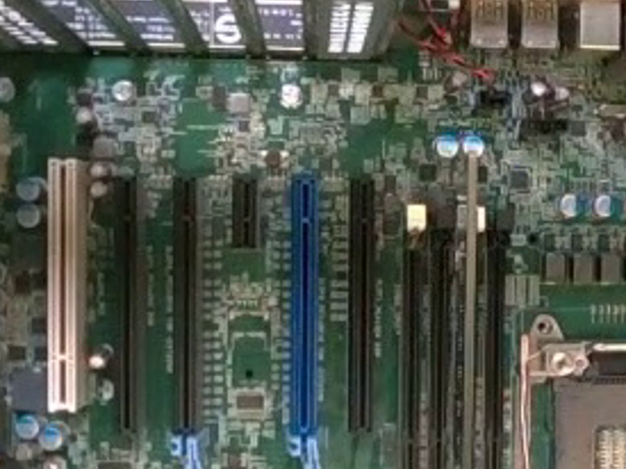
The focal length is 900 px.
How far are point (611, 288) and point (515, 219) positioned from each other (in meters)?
0.044

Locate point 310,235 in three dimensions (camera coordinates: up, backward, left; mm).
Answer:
(-1, -316, 0)

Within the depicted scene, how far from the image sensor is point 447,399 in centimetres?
32.1

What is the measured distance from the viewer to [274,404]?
0.323m

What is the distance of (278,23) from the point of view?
10.96 inches

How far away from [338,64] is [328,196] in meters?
0.048

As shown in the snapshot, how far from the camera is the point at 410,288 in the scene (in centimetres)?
32.1

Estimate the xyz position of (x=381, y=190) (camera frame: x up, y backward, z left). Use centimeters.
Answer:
(1.6, -32.5, -2.5)

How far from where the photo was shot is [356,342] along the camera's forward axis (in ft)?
1.031

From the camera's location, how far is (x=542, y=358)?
0.320 meters

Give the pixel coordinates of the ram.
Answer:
[472,308]

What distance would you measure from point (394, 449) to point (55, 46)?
0.603 ft

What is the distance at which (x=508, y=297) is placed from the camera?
0.323 m

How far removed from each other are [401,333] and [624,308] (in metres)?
0.084

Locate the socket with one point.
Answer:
(613, 440)

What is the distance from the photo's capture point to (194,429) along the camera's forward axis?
0.313 metres
